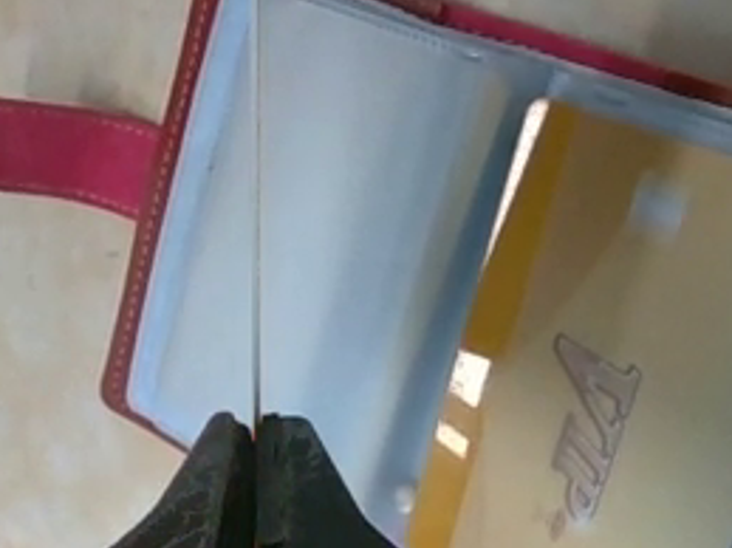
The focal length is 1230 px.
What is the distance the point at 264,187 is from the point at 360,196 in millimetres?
22

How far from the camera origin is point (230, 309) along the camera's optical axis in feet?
0.80

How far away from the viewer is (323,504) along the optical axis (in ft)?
0.36

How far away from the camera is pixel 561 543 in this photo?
20.5cm

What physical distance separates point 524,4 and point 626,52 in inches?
0.81

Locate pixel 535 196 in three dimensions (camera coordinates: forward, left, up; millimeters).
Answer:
(202, -27, 13)

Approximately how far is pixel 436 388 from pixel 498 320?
0.02m

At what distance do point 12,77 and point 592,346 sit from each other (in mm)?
160

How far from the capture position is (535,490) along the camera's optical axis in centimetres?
20.6

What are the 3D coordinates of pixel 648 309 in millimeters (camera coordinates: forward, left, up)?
(192, -43, -5)

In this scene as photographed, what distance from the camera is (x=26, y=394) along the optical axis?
0.957 feet

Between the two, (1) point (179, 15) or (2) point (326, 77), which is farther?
(1) point (179, 15)

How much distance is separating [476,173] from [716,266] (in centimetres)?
4.4

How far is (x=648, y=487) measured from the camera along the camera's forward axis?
19.5 cm

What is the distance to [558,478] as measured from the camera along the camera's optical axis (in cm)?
20.3

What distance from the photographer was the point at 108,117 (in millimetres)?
261

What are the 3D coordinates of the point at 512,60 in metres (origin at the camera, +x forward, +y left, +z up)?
(0.205, -0.024, 0.036)

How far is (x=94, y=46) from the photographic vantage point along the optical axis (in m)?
0.27

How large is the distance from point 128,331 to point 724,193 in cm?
13.2
